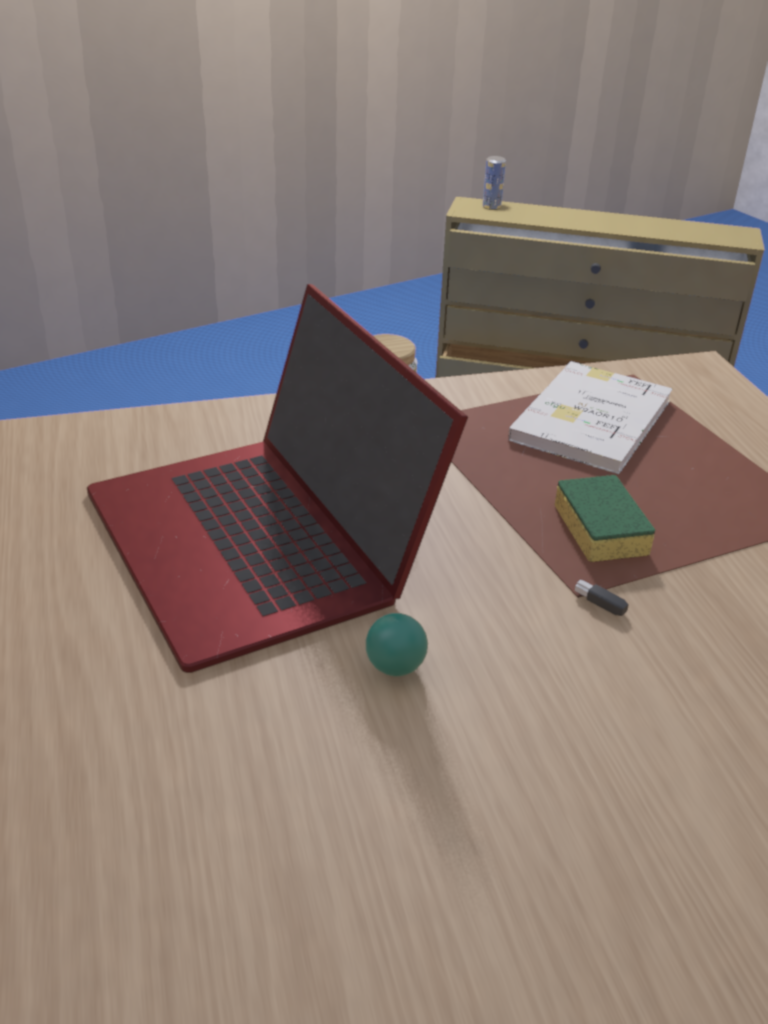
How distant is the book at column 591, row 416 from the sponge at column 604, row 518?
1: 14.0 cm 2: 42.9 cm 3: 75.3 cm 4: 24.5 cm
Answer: 4
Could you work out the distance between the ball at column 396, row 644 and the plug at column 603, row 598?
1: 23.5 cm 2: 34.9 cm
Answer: 1
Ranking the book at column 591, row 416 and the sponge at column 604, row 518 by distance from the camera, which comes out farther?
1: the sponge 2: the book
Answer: 2
